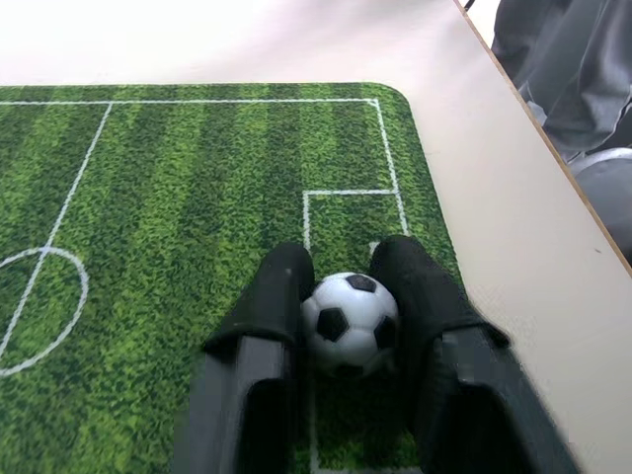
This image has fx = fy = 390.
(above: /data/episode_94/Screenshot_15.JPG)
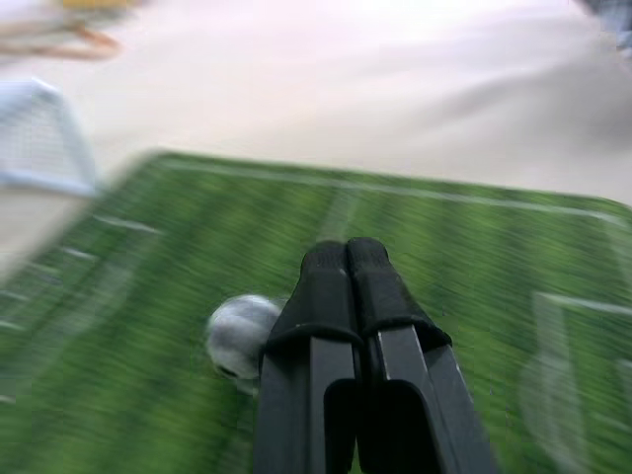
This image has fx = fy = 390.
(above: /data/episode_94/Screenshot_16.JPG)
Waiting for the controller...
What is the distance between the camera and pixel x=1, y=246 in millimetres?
177 mm.
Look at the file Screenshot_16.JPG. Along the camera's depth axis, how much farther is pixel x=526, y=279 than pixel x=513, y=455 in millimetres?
40 mm.
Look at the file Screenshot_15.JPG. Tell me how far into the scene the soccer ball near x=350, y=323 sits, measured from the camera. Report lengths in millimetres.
74 mm.
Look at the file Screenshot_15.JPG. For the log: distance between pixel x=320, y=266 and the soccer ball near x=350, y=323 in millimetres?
35 mm.
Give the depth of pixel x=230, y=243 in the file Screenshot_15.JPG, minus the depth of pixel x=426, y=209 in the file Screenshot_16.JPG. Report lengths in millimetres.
-62 mm.
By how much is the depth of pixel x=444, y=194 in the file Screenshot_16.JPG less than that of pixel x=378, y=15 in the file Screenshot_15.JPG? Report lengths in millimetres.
29 mm.
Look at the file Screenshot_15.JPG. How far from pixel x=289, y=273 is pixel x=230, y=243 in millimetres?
40 mm.
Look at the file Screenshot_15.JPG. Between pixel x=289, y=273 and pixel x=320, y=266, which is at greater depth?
Pixel x=320, y=266.
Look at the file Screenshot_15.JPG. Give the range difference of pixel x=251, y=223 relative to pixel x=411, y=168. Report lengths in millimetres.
-21 mm.
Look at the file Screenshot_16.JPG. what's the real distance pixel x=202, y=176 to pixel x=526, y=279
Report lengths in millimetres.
159 mm.
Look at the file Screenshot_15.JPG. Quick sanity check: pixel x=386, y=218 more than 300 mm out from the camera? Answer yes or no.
No.
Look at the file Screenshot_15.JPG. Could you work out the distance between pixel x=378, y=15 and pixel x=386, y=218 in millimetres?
148 mm.
